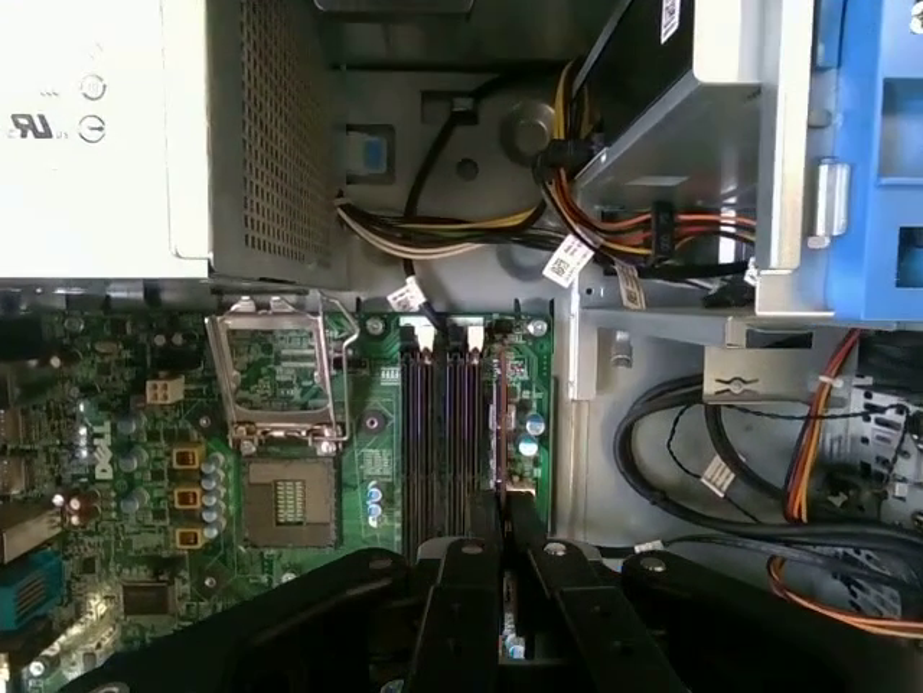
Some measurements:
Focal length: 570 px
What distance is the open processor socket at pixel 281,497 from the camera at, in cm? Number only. 25.8
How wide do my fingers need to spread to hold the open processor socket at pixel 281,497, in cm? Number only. 4.1
